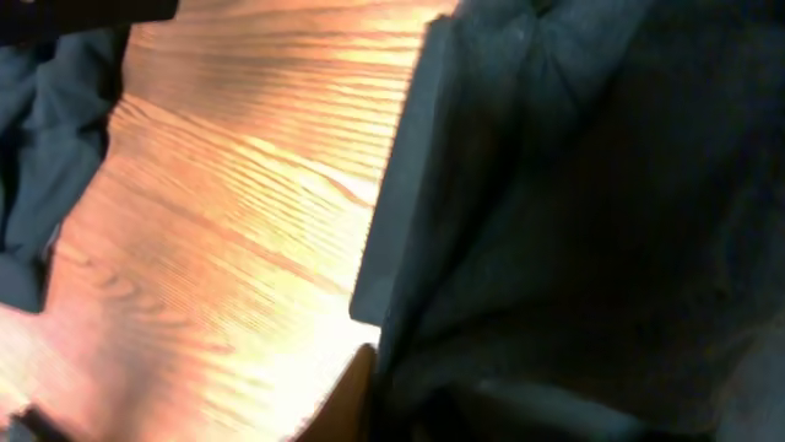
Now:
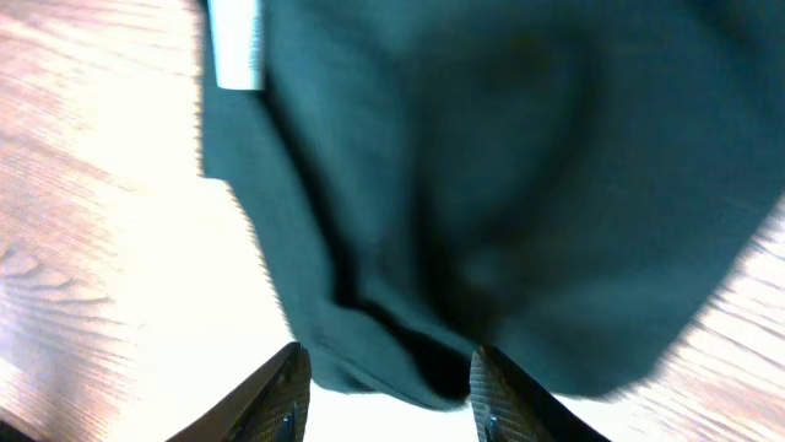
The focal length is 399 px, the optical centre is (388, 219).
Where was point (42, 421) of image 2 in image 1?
[103, 430]
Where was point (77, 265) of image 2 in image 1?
[170, 293]
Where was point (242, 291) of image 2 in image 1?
[303, 321]
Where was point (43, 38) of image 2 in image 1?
[186, 127]
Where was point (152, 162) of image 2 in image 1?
[249, 218]
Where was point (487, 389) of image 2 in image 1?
on the gripper
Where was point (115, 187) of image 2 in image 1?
[216, 234]
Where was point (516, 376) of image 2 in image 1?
on the gripper
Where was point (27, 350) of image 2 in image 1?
[107, 363]
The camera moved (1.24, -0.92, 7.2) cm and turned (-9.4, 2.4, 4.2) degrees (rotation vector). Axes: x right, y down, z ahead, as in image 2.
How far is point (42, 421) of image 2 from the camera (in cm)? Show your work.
Match in image 1: (103, 430)
Lens distortion: small
With the camera's turn undone = (103, 430) rotated by (9.4, -2.4, -4.2) degrees = (113, 376)
Disparity in x = 113 - 42 = 71 px
Pixels from centre = 113 - 388 = -275 px
Depth = (focal length × move right - pixels from centre × move ahead) / disparity = (399 × 1.24 - (-275) × 7.2) / 71 = (494.76 - (-1980)) / 71 = 2474.76 / 71 = 34.9 cm
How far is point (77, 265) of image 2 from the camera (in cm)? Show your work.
Match in image 1: (170, 293)
Lens distortion: small
With the camera's turn undone = (170, 293) rotated by (9.4, -2.4, -4.2) degrees = (156, 244)
Disparity in x = 156 - 77 = 79 px
Pixels from centre = 156 - 388 = -232 px
Depth = (focal length × move right - pixels from centre × move ahead) / disparity = (399 × 1.24 - (-232) × 7.2) / 79 = (494.76 - (-1670.4)) / 79 = 2165.16 / 79 = 27.4 cm
